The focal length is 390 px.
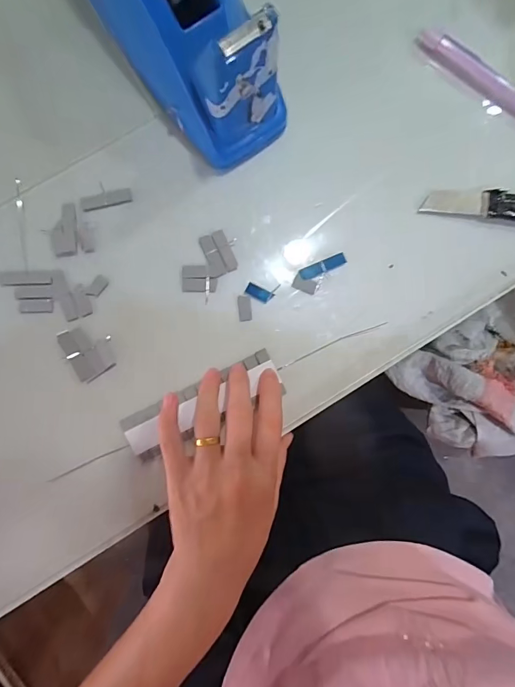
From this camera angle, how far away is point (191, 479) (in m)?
0.258

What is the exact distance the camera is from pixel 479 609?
31.5 cm

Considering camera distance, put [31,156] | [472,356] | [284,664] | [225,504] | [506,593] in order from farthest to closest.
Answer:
1. [506,593]
2. [472,356]
3. [284,664]
4. [31,156]
5. [225,504]

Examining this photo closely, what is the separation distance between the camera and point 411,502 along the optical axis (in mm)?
430

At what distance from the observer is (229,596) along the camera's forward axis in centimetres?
26.3

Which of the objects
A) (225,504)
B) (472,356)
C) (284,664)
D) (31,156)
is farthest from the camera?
(472,356)

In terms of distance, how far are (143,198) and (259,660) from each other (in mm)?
403

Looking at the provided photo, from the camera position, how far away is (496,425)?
75.1cm

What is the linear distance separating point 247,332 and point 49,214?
0.177 m

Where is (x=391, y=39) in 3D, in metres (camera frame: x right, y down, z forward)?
(0.110, -0.250, 0.323)

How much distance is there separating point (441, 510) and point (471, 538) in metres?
0.039

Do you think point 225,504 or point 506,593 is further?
point 506,593

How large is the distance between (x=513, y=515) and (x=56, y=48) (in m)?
1.432

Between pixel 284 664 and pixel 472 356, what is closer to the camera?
pixel 284 664

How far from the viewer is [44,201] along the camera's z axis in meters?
0.303

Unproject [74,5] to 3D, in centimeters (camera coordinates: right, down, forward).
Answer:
(-14.6, -26.9, 31.3)

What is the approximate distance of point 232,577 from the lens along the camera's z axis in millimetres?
261

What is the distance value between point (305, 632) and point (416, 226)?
34.9 centimetres

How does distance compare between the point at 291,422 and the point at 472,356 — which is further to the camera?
the point at 472,356

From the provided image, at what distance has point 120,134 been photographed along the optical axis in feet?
1.028

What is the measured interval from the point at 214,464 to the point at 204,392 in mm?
54

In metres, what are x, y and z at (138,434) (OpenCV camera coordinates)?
(-0.091, 0.069, 0.301)

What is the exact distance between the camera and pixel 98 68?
31.1 centimetres
